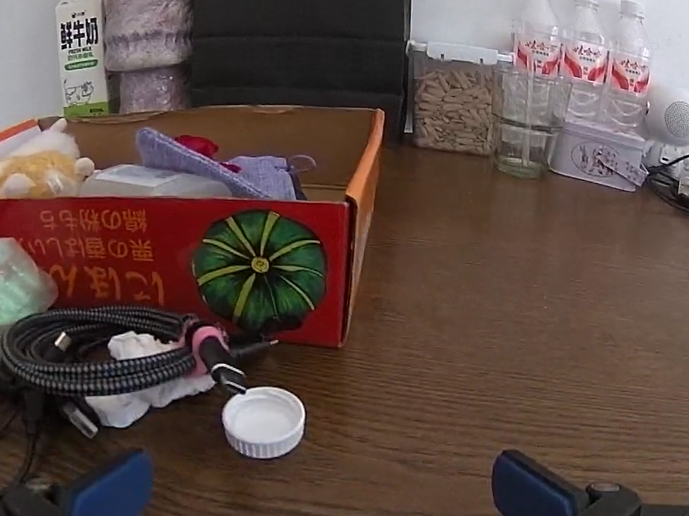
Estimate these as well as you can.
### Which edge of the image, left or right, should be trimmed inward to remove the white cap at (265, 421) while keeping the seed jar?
left

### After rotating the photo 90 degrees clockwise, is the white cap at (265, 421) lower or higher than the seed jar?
higher

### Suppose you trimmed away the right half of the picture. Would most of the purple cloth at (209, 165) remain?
yes

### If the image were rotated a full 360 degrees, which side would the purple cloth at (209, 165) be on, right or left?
left

